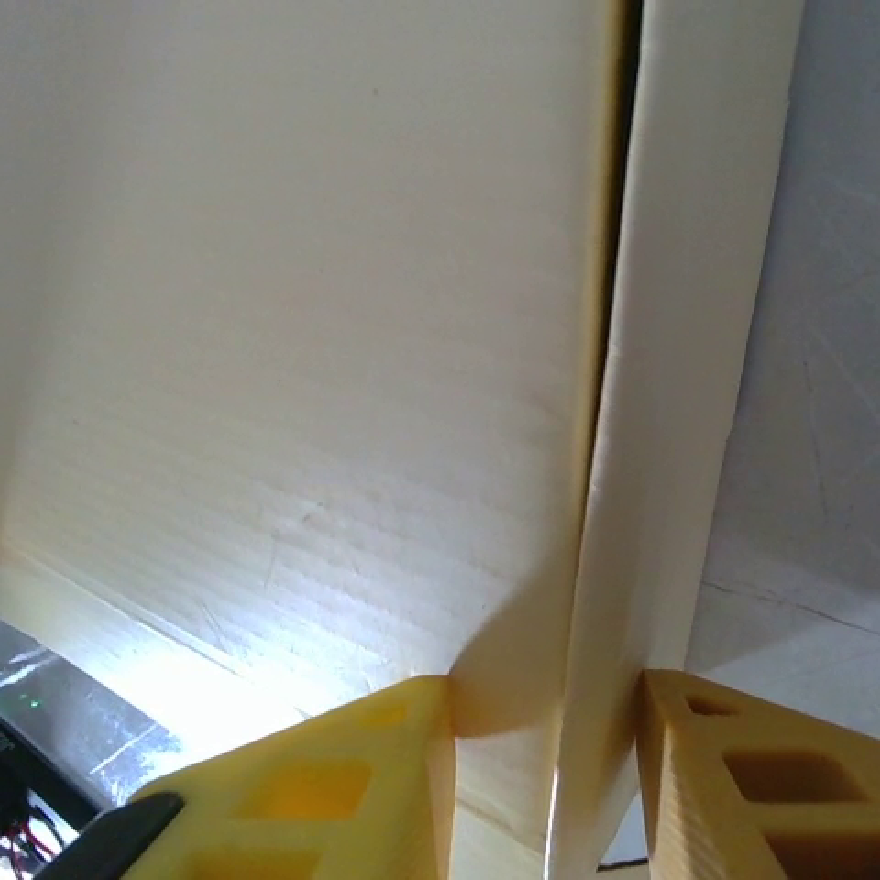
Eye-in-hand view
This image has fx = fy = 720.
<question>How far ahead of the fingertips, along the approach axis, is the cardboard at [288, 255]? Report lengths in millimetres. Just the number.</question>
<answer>34</answer>
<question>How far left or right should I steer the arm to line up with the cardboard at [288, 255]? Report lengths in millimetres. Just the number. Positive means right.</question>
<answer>-36</answer>
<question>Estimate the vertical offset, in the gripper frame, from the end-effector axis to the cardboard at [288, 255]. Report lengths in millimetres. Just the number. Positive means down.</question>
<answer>-51</answer>
